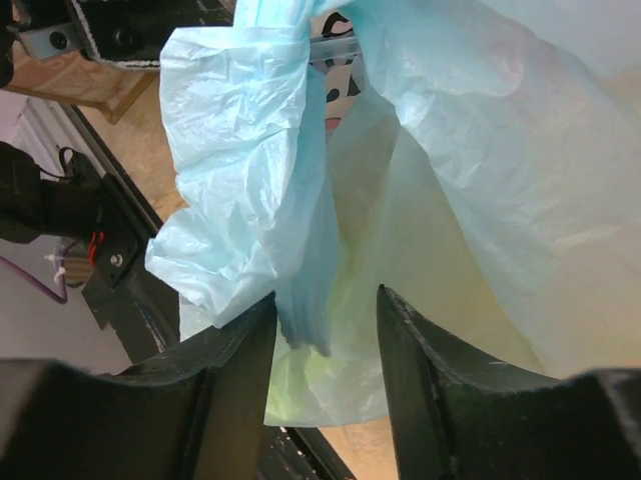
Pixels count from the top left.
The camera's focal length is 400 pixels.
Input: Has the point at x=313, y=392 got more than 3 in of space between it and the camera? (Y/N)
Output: Y
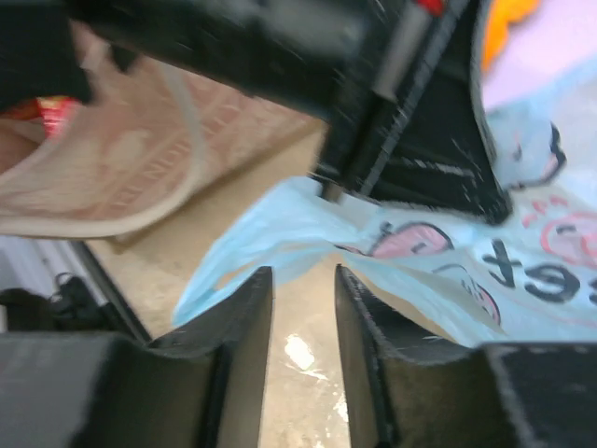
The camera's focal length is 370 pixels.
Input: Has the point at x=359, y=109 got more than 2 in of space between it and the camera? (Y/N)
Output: Y
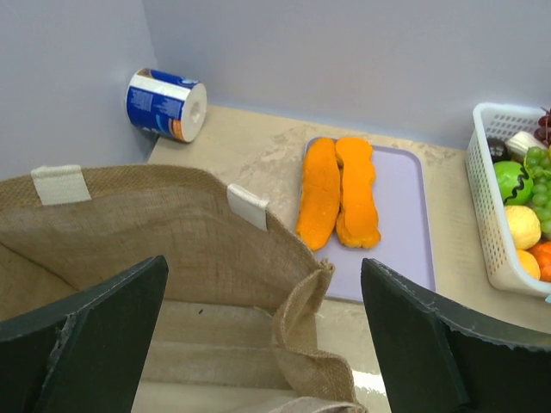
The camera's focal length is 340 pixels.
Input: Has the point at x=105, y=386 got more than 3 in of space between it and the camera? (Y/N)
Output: Y
